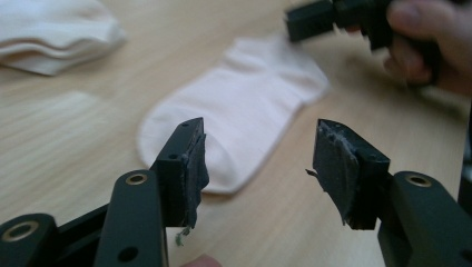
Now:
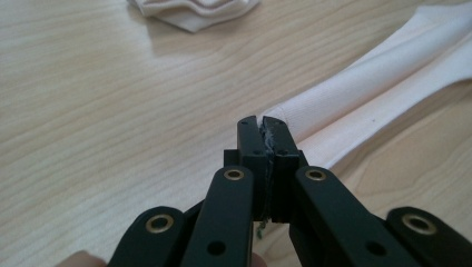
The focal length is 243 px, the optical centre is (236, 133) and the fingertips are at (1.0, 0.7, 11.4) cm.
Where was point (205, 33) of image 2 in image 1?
[65, 75]
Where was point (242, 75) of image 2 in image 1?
[111, 111]
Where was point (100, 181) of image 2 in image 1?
out of view
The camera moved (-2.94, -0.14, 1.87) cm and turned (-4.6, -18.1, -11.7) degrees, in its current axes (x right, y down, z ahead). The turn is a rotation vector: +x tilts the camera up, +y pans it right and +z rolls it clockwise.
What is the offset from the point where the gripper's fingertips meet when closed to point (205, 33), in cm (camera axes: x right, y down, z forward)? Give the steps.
In image 1: (65, 75)
Lens distortion: small
With the camera's turn undone = (65, 75) rotated by (4.6, 18.1, 11.7) degrees = (173, 41)
Disparity in x = 173 - 205 = -32 px
Pixels from centre = 173 - 236 = -63 px
Depth = (focal length · move right - pixels from centre · move ahead) / disparity = (243 · (-2.94) - (-63) · 1.87) / (-32) = (-714.42 - (-117.81)) / (-32) = -596.61 / (-32) = 18.6 cm
Right of the camera = (x - centre x) · depth / focal length = (205 - 236) · 18.6 / 243 = -2.4 cm
Down from the camera = (y - centre y) · depth / focal length = (33 - 133) · 18.6 / 243 = -7.7 cm
Offset = (right, down, depth) - fingertips = (-2.4, -7.7, 18.6) - (1.0, 0.7, 11.4) = (-3.4, -8.4, 7.2) cm
If I closed now, would that point be between the fingertips? no
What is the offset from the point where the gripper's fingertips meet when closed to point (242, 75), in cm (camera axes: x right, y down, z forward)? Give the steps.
In image 1: (111, 111)
Lens distortion: small
With the camera's turn undone = (111, 111) rotated by (4.6, 18.1, 11.7) degrees = (204, 79)
Disparity in x = 204 - 242 = -38 px
Pixels from centre = 204 - 236 = -32 px
Depth = (focal length · move right - pixels from centre · move ahead) / disparity = (243 · (-2.94) - (-32) · 1.87) / (-38) = (-714.42 - (-59.84)) / (-38) = -654.58 / (-38) = 17.2 cm
Right of the camera = (x - centre x) · depth / focal length = (242 - 236) · 17.2 / 243 = 0.4 cm
Down from the camera = (y - centre y) · depth / focal length = (75 - 133) · 17.2 / 243 = -4.1 cm
Offset = (right, down, depth) - fingertips = (0.4, -4.1, 17.2) - (1.0, 0.7, 11.4) = (-0.6, -4.8, 5.8) cm
If I closed now, would that point be between the fingertips? no
